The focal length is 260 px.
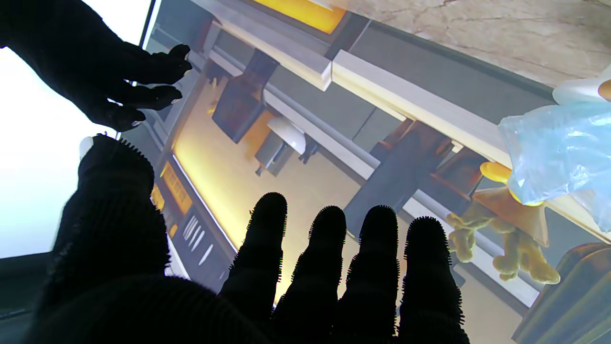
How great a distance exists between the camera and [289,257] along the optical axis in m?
0.604

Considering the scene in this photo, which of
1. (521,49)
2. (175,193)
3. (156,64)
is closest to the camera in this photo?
(156,64)

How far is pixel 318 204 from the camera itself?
1.891 feet

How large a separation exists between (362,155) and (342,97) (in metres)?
0.147

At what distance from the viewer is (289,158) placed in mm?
639

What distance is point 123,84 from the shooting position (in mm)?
268

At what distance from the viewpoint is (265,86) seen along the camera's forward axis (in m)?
0.720

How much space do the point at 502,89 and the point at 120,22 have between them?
1.260 meters

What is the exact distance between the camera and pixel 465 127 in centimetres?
44.6

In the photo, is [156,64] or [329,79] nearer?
[156,64]

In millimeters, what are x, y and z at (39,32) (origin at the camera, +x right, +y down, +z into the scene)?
(-241, -137, 236)

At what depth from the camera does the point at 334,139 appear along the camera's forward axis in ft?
1.897

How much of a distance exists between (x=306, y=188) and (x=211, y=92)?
1.607ft

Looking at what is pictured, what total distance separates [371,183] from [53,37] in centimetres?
48.6

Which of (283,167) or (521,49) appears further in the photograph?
(283,167)

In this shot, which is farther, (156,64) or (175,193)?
(175,193)

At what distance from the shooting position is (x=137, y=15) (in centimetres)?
100.4

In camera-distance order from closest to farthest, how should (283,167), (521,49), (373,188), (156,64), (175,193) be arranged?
(156,64)
(521,49)
(373,188)
(283,167)
(175,193)

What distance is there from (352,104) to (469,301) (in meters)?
0.418

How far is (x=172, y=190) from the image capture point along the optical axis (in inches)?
34.91

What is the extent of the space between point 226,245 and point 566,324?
669 mm

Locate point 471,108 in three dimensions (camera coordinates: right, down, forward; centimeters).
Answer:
(29.7, -12.4, 44.7)

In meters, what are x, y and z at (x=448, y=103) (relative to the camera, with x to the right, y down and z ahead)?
(0.270, -0.138, 0.468)
